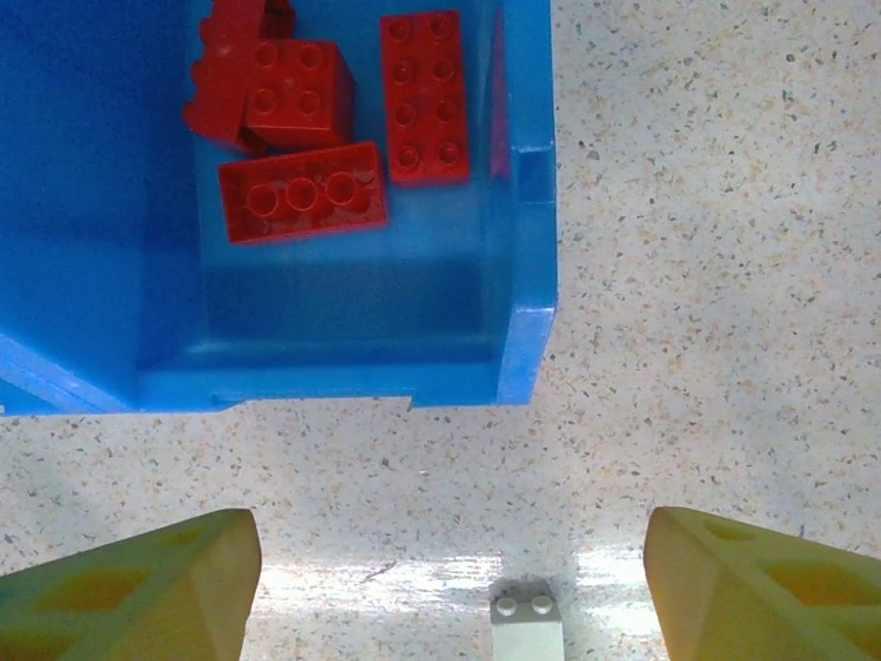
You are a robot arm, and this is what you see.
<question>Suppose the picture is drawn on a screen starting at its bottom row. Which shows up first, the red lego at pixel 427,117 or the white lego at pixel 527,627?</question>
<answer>the white lego</answer>
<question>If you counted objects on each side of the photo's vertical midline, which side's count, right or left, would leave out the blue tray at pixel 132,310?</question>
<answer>right</answer>
